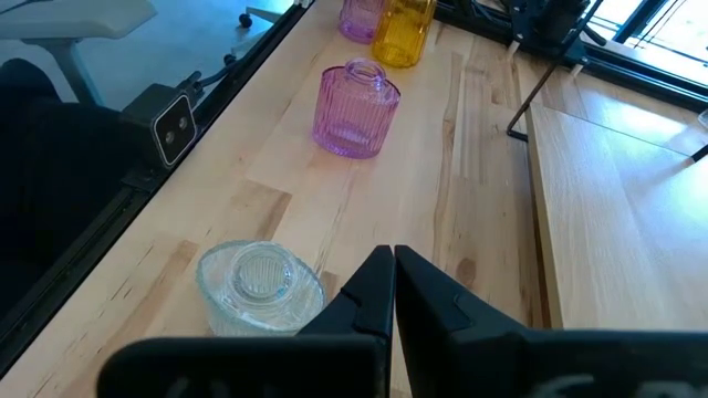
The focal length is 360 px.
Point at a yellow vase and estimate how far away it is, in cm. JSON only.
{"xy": [406, 17], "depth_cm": 42.6}
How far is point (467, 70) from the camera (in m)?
0.502
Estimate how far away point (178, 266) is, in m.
0.244
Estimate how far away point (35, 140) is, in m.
0.416
